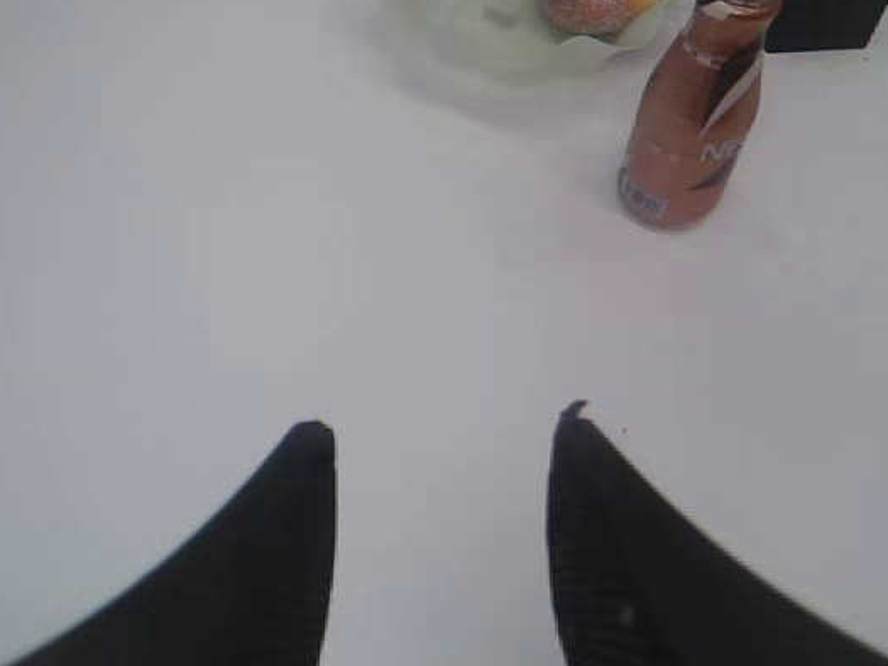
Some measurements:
Input: Please give the horizontal and the vertical move that line up the jaws with the bottle. (in centimeters) Answer in JSON. Use signs: + is right and up.
Output: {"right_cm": 12.7, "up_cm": 0.5}
Input: How far does the hand need to go straight ahead to be even with the bottle? (in centimeters) Answer in JSON.
Output: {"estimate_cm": 29.8}
